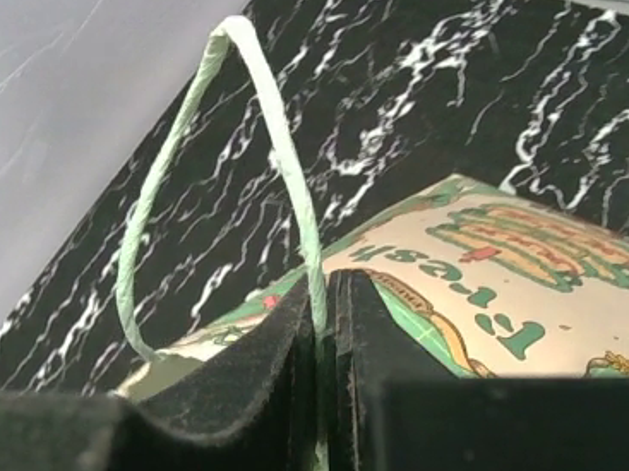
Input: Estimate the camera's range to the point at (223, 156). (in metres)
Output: Approximately 0.644 metres
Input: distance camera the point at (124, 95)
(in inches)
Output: Approximately 28.1 inches
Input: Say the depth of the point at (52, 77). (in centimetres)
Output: Approximately 65.7 centimetres
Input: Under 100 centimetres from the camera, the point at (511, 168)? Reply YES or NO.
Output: YES
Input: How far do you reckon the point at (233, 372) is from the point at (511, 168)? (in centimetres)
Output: Approximately 43.2 centimetres
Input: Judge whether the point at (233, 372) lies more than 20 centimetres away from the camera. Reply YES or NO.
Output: NO
